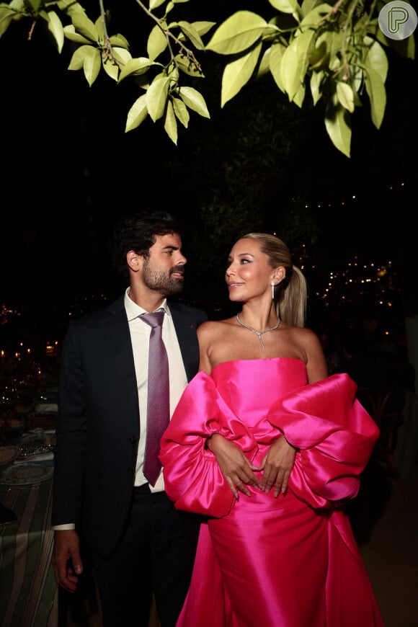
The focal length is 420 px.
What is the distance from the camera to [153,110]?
3.54 feet

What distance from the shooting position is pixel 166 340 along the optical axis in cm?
200

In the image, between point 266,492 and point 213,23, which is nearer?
point 213,23

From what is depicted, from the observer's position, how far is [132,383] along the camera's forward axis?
1.84m

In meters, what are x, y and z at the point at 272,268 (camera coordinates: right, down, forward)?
(0.30, -0.21, 2.01)

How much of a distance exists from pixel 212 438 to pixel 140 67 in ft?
4.44

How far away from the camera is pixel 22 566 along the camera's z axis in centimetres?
171

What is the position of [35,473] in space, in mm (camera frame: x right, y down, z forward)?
(-914, 846, 2230)

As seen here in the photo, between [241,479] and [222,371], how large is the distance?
447 millimetres

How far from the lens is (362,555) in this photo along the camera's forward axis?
3316 millimetres

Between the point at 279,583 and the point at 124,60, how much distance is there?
188 cm

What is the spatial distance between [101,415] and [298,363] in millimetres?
892

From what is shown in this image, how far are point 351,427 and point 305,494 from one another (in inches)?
13.4

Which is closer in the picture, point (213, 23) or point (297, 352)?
point (213, 23)

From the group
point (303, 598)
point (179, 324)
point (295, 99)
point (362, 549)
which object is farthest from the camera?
point (362, 549)

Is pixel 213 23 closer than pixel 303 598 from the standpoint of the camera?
Yes

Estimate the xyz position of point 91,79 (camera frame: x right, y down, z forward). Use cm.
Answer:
(-32, -64, 115)

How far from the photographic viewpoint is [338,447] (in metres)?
1.68

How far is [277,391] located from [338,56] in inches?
49.8

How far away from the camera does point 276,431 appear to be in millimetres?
1790

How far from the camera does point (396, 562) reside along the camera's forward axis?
3248 mm

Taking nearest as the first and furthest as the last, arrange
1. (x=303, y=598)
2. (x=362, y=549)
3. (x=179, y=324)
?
(x=303, y=598) < (x=179, y=324) < (x=362, y=549)

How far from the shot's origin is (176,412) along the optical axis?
1.74m
